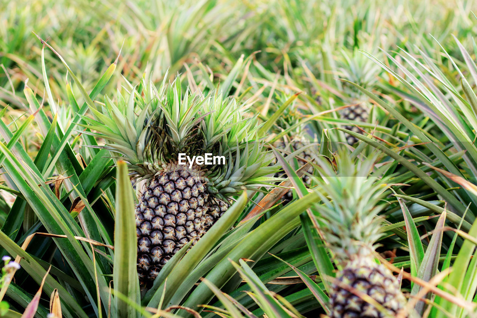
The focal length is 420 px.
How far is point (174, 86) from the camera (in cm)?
62.1
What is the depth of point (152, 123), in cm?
61.3
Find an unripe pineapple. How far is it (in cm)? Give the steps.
Position in the image: (171, 181)
Edges: (151, 282), (177, 79)
Apparent span = √((177 - 151)² + (282 - 79)²) = 205 px
Physical span ≈ 30.0 cm
Depth = focal length × physical span / apparent span = 420 × 30.0 / 205 = 61.5 cm
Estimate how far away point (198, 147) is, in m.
0.651
